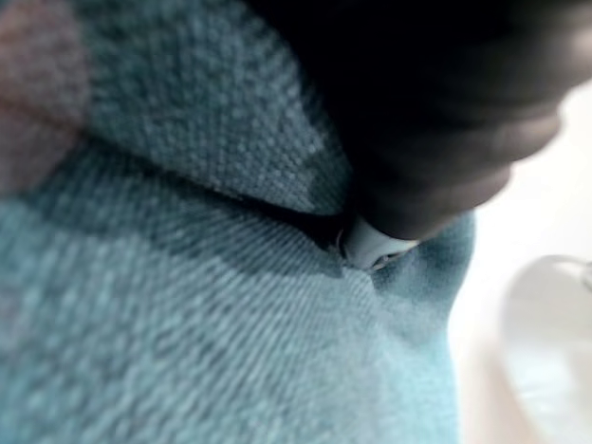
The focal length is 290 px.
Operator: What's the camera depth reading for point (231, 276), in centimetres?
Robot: About 7.3 cm
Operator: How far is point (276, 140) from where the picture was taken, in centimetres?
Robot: About 6.7 cm
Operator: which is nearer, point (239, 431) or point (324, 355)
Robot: Point (239, 431)
